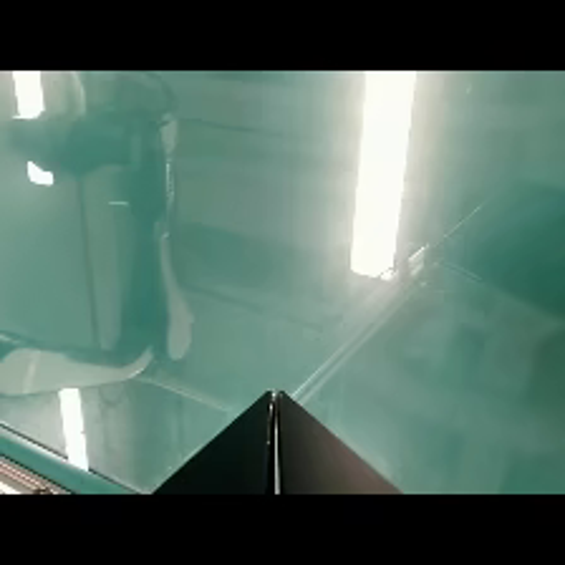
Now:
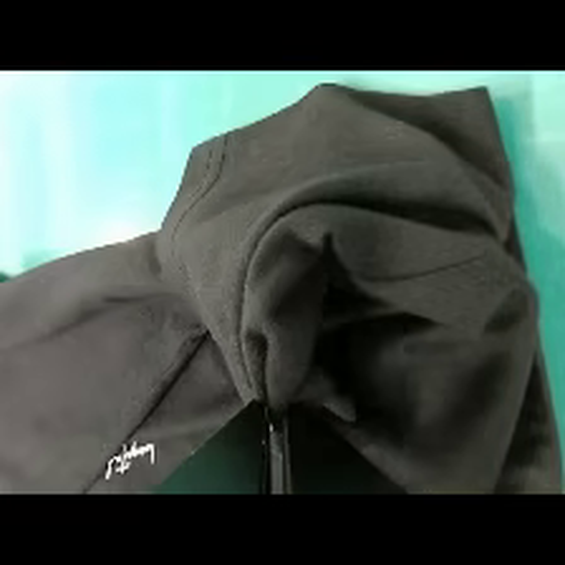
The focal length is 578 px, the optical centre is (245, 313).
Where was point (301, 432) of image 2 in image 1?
on the gripper
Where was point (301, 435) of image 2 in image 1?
on the gripper
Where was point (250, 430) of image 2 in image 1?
on the gripper
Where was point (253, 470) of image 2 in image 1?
on the gripper
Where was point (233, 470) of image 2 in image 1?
on the gripper
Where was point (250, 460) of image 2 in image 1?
on the gripper
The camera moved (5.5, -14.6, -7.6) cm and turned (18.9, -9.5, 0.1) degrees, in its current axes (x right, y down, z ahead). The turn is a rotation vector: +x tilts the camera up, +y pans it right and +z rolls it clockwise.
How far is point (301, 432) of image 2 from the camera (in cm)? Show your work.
Match in image 1: it moves with the camera, so can't triangulate
Depth by eye ≈ 13.4 cm
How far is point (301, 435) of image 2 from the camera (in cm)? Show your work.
Match in image 1: it moves with the camera, so can't triangulate
Depth by eye ≈ 13.2 cm
